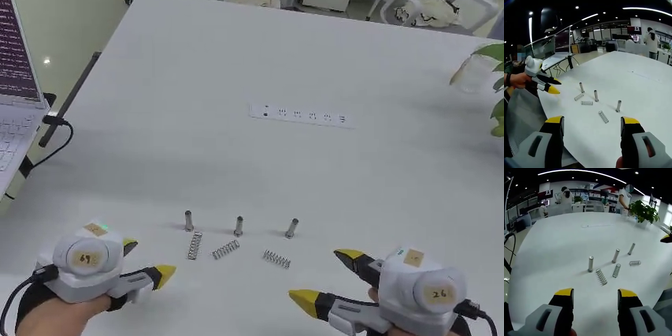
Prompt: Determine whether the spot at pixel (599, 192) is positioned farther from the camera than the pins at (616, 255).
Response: yes

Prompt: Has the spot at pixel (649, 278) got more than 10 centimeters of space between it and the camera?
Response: yes

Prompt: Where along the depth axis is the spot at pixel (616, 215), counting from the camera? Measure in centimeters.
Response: 100.6

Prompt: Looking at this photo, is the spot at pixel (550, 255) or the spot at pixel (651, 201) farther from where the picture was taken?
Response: spot at pixel (651, 201)

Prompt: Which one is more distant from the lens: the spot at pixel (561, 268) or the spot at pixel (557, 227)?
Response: spot at pixel (557, 227)

